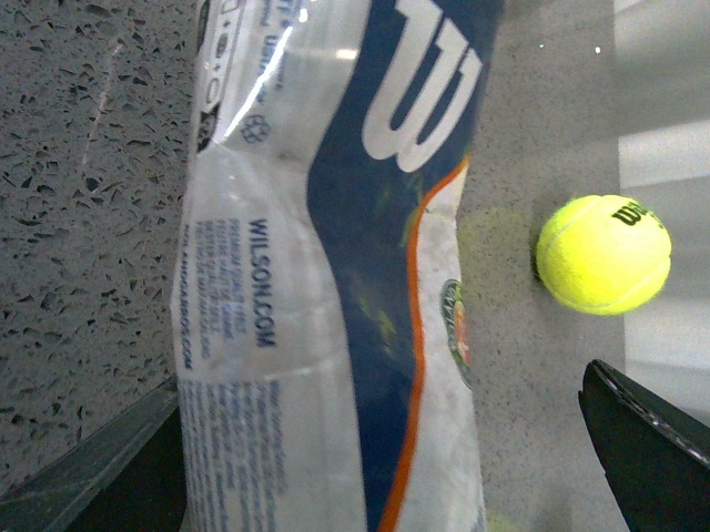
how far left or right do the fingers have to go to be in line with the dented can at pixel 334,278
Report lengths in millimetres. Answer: left 11
